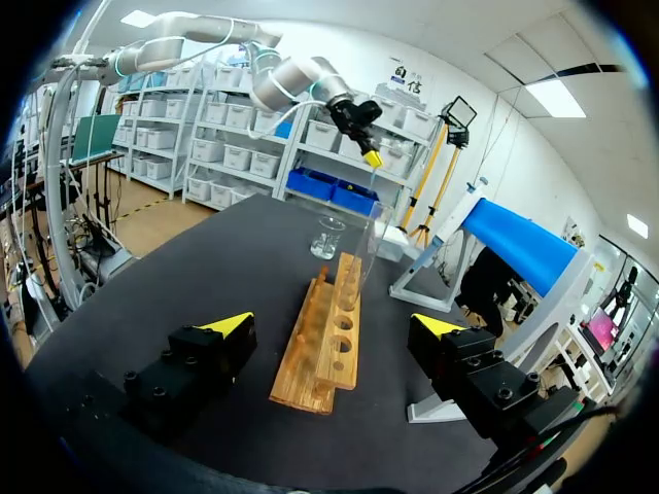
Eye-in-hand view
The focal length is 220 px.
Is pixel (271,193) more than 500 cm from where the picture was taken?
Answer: No
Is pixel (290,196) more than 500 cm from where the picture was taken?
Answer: No
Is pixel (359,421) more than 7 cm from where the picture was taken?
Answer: Yes
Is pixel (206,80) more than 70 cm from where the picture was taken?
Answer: Yes
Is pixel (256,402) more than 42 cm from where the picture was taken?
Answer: No
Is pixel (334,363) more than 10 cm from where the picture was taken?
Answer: Yes
